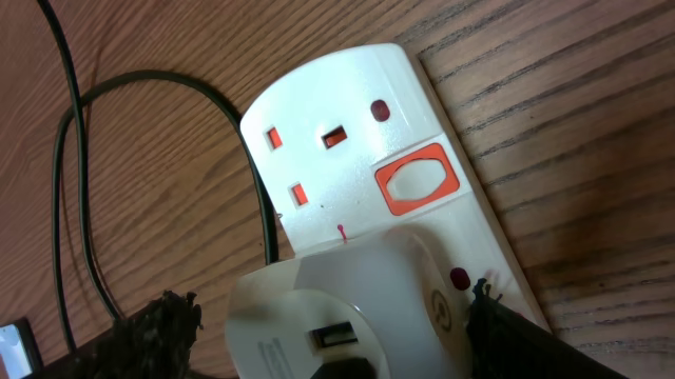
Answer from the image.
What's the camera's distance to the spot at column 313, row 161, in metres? Around 0.117 m
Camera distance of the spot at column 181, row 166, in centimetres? Around 19.0 cm
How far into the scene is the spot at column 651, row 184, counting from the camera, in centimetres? Around 9.5 cm
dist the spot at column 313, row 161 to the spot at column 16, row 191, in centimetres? Around 32.9 cm
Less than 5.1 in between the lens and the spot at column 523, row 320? Yes
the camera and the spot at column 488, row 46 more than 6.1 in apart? No
